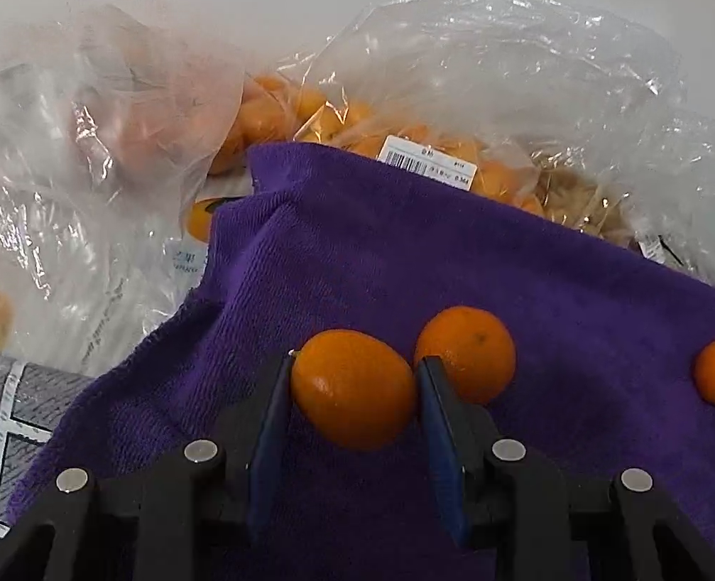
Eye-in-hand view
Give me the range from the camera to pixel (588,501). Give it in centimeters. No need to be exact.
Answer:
7 cm
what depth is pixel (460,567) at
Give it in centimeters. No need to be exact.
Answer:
12 cm
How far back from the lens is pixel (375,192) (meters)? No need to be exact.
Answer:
0.21 m
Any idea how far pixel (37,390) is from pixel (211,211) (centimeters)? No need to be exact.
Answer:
12 cm
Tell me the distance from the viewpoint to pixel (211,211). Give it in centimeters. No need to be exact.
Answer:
21 cm
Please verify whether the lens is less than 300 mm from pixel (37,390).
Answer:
Yes
